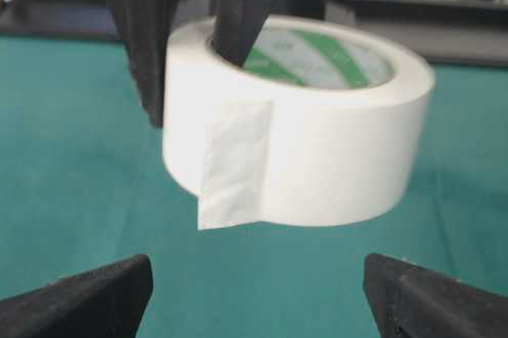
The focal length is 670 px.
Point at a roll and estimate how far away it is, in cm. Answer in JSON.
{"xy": [301, 137], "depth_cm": 21.8}
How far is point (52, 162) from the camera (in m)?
0.540
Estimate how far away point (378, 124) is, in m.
0.223
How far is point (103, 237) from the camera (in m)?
0.476
